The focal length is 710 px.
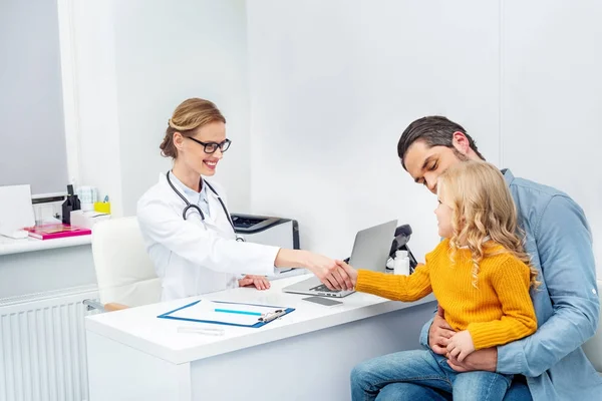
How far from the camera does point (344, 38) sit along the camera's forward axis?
287cm

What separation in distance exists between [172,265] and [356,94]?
1.04m

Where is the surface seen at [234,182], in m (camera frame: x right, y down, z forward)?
(-0.36, -0.09, 3.79)

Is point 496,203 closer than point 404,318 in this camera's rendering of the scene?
Yes

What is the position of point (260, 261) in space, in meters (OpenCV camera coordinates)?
(-0.12, 0.18, 2.07)

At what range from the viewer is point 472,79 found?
7.91 feet

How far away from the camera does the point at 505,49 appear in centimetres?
230

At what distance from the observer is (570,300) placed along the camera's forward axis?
168cm

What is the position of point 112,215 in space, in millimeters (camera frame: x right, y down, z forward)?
(-929, 72, 3508)

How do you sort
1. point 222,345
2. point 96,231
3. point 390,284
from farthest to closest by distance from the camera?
point 96,231, point 390,284, point 222,345

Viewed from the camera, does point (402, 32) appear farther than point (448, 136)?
Yes

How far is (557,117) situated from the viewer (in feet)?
7.13

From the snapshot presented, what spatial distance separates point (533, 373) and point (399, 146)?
0.69 metres

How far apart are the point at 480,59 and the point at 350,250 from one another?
3.14 ft

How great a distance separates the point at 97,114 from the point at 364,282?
208 centimetres

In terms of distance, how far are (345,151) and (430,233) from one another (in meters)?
0.53

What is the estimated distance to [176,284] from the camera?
90.8 inches

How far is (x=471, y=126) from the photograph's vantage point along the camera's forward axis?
2422mm

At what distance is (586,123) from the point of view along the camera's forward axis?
82.7 inches

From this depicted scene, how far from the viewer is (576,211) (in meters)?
1.75

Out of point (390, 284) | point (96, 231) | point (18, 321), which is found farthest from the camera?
point (18, 321)

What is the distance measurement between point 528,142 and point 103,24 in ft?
7.10

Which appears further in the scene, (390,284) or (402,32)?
(402,32)
